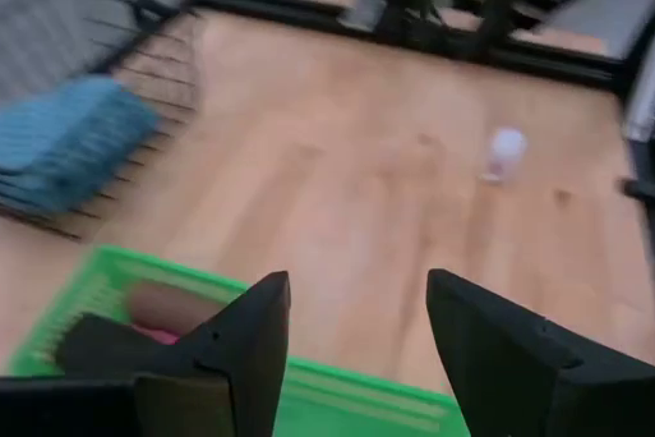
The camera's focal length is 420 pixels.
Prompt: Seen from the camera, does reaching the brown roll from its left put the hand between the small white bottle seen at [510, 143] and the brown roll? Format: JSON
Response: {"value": "no"}

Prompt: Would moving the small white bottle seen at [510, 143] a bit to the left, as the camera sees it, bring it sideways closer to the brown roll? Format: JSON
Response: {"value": "yes"}

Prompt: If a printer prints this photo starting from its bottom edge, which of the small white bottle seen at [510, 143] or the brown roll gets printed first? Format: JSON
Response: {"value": "the brown roll"}

